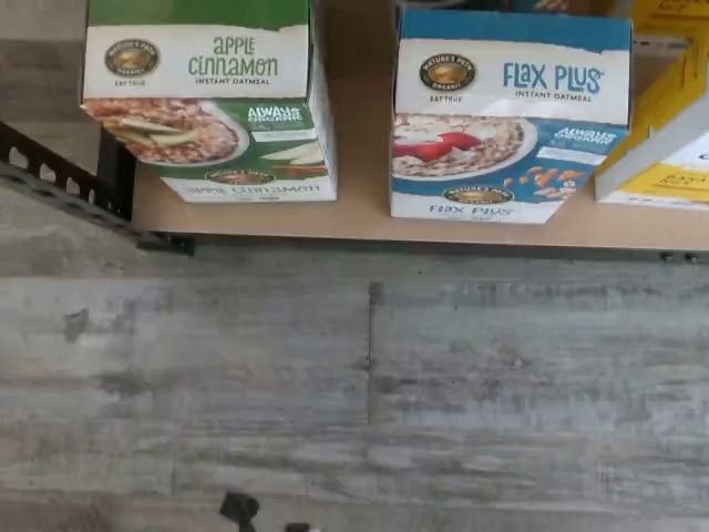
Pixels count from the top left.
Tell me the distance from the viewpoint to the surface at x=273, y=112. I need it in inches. 14.4 inches
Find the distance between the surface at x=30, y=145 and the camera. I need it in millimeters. 426 millimeters
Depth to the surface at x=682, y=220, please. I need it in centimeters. 54.7 centimeters
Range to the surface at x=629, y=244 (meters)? 0.550 meters
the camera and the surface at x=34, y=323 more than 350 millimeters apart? yep
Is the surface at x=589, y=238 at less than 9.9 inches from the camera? nope
